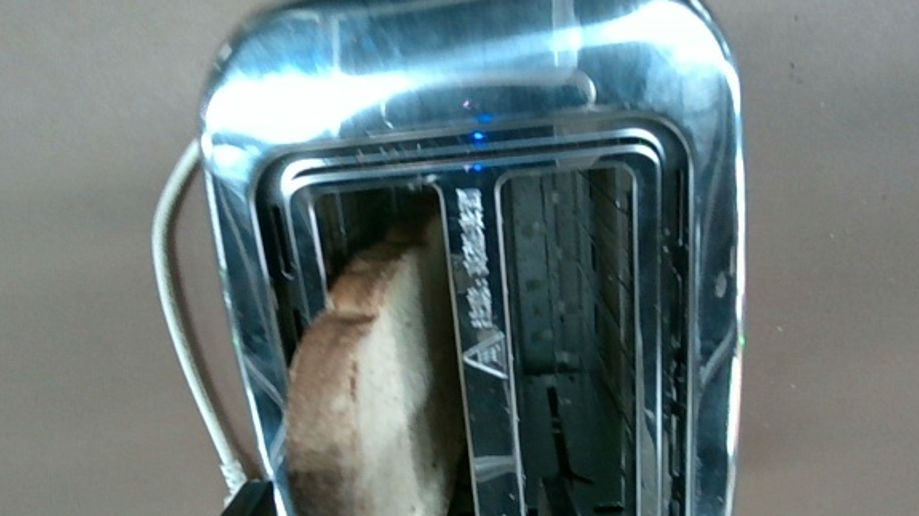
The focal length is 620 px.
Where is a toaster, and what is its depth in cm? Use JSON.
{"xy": [547, 96], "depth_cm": 15.5}
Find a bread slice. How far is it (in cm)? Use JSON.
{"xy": [373, 409], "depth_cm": 16.1}
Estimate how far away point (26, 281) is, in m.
0.382
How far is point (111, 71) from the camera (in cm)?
33.9
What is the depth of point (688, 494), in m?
0.191
